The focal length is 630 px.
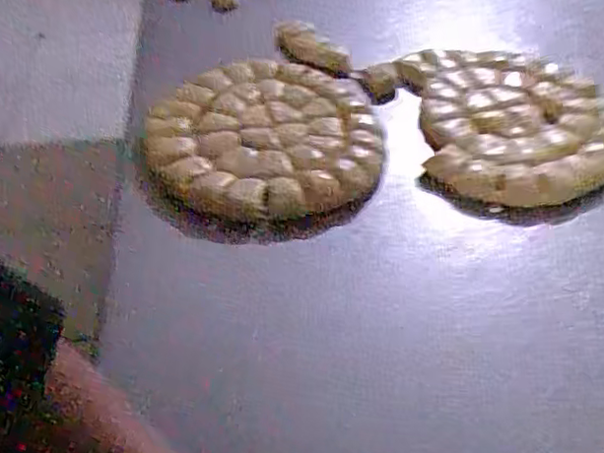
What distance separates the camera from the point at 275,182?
0.649 metres

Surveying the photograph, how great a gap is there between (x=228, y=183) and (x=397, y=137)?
0.212 metres

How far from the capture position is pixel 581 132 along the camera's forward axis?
727 mm

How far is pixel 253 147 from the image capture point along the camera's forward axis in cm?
69.1

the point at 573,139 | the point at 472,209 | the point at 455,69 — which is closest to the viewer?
the point at 472,209

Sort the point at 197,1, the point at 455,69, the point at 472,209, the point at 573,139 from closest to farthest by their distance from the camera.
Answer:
1. the point at 472,209
2. the point at 573,139
3. the point at 455,69
4. the point at 197,1

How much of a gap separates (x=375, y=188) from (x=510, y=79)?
0.289 metres

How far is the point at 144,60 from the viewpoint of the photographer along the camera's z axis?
874 millimetres

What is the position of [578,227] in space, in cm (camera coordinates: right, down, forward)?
(27.9, 0.1, 63.7)

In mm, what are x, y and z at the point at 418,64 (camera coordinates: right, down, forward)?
(156, -217, 846)

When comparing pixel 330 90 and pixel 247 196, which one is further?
pixel 330 90

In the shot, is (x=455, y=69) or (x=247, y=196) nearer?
(x=247, y=196)

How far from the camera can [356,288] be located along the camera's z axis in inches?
22.29

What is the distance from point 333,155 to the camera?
2.194ft

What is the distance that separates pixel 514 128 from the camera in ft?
2.362

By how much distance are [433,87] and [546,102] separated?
0.137m

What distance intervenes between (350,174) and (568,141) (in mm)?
260

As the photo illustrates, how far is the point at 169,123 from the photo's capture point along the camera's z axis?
0.715 m

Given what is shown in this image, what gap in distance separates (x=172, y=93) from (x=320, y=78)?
0.188 meters

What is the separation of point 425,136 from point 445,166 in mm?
92

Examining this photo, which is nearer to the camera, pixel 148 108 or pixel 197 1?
pixel 148 108

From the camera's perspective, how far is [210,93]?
0.766 metres

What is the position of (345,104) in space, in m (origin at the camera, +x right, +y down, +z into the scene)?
(0.052, -0.145, 0.754)
